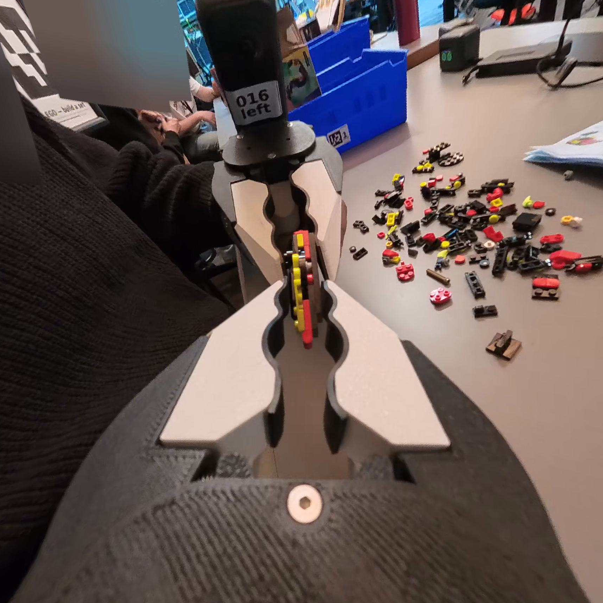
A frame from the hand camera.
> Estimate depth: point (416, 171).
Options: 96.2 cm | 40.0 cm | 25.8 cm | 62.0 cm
40.0 cm
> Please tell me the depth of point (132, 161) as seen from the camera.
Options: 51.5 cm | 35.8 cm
35.8 cm
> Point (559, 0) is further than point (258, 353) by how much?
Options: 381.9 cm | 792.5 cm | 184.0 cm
184.0 cm
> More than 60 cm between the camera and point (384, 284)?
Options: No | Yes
No
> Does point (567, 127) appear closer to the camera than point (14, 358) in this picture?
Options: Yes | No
No
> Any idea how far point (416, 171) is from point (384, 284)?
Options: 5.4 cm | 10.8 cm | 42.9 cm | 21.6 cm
21.6 cm
